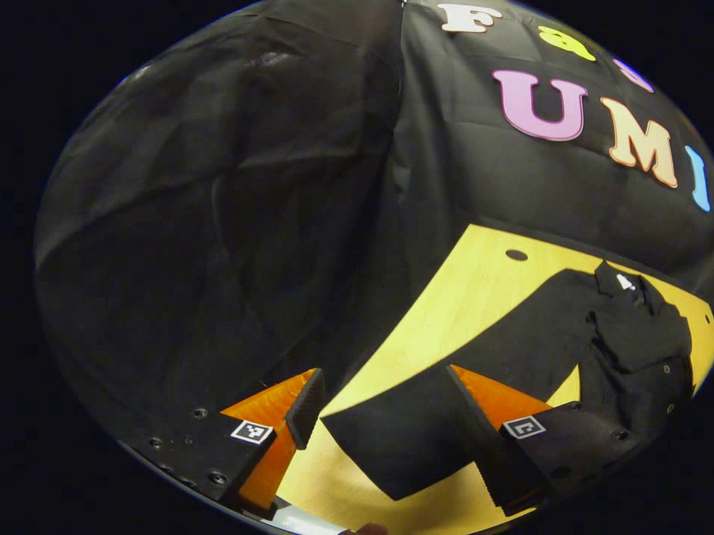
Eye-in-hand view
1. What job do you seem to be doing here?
Handling a black garment, perhaps folding it.
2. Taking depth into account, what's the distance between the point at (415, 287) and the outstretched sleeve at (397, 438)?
845 millimetres
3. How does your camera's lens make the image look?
Round and distorted, like a fisheye, with dark corners.
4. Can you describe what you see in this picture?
A black garment lies on a yellowish wooden board between my two orange-and-black gripper fingers, with black fabric and colourful letters behind it.
